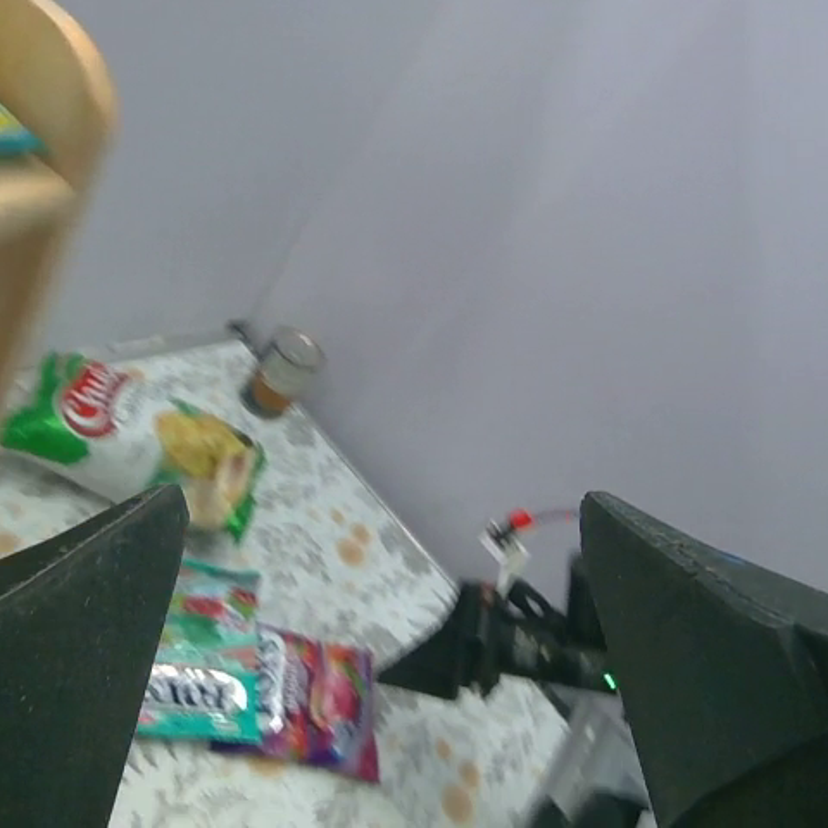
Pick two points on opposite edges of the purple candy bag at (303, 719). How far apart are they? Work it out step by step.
Physical size: about 11.4 cm
Edge pixels: (295, 761), (320, 643)
Apparent size = sqrt((320 - 295)^2 + (761 - 643)^2) = 121 px
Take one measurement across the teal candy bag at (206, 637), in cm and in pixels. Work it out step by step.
Physical size: about 16.2 cm
Edge pixels: (198, 736), (212, 566)
Apparent size = sqrt((212 - 198)^2 + (736 - 566)^2) = 171 px
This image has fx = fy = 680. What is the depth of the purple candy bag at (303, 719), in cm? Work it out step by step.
Depth = focal length * physical size / apparent size = 680 * 11.4 / 121 = 64.1 cm
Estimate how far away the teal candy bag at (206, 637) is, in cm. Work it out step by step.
Depth = focal length * physical size / apparent size = 680 * 16.2 / 171 = 64.4 cm
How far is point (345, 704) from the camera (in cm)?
66.3
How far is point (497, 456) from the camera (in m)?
0.900
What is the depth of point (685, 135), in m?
0.702
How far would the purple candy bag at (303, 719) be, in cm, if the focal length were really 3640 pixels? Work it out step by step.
Depth = focal length * physical size / apparent size = 3640 * 11.4 / 121 = 342.9 cm
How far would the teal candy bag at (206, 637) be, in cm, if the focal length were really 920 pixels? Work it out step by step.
Depth = focal length * physical size / apparent size = 920 * 16.2 / 171 = 87.2 cm
